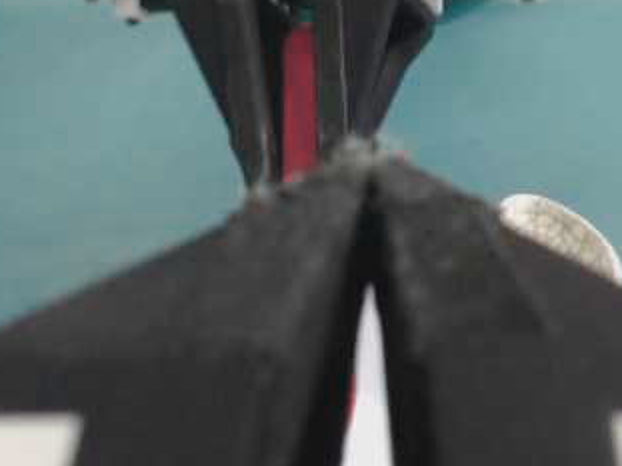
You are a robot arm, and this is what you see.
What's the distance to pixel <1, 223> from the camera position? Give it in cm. Approximately 60.8 cm
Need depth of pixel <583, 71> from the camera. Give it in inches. Approximately 27.2 in
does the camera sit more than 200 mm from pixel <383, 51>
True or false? True
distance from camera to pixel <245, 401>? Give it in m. Approximately 0.062 m
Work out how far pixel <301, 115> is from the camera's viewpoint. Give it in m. Approximately 0.303 m
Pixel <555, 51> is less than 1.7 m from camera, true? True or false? True
